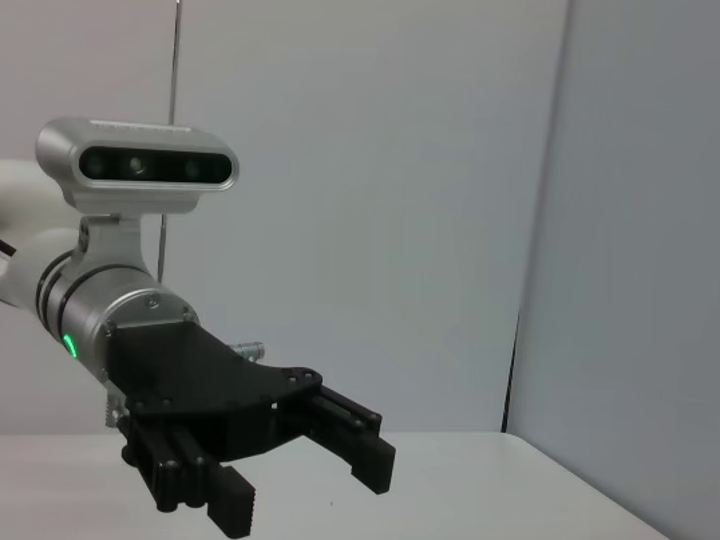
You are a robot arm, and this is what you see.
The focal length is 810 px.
[INFO] the spot at pixel [561, 469] distance to camera: 83.2cm
[INFO] the spot at pixel [521, 201] observed depth: 88.7cm
[INFO] extra camera distance the spot at pixel [285, 185] compared to the spot at pixel [262, 408]: 46.8cm
